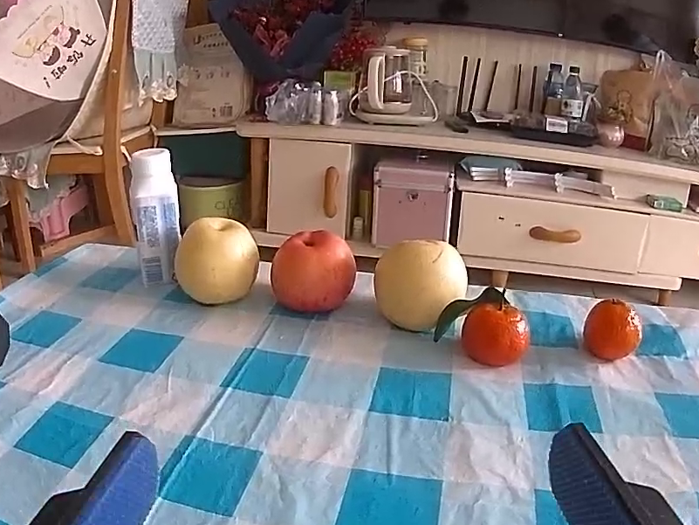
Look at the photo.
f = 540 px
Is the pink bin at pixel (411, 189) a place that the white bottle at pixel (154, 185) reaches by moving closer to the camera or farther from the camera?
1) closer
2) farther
2) farther
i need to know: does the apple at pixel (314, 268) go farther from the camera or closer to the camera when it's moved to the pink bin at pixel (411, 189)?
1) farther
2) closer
1) farther
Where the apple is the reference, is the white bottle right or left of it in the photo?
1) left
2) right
1) left
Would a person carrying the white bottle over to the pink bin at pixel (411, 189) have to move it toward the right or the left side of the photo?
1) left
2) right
2) right
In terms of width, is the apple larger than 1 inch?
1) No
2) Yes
2) Yes
